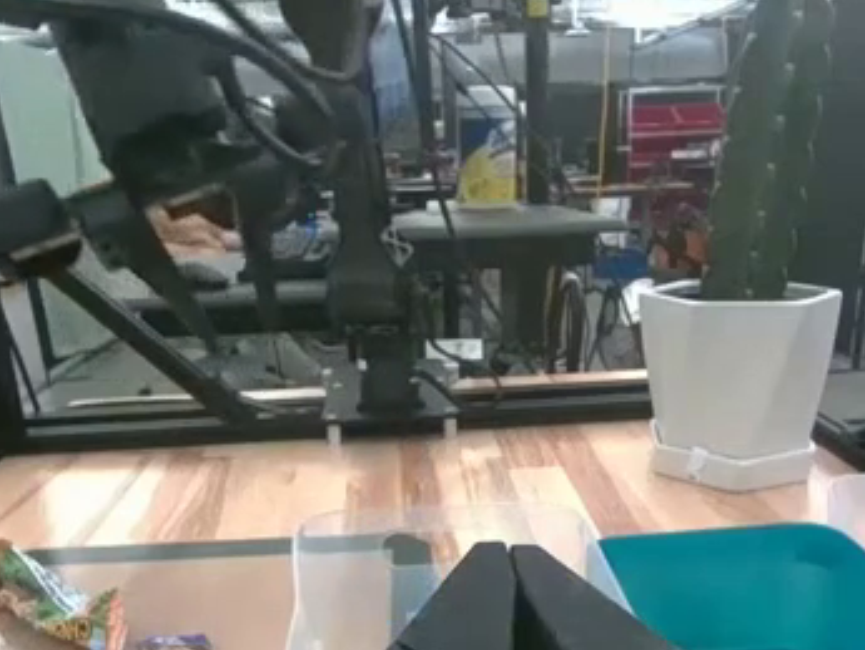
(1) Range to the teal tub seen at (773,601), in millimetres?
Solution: 406 millimetres.
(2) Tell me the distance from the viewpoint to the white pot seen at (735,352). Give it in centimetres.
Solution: It's 58.8 centimetres away.
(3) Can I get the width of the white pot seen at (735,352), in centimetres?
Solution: roughly 12.5 centimetres
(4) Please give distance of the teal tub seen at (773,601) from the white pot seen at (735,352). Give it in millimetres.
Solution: Estimated: 236 millimetres.
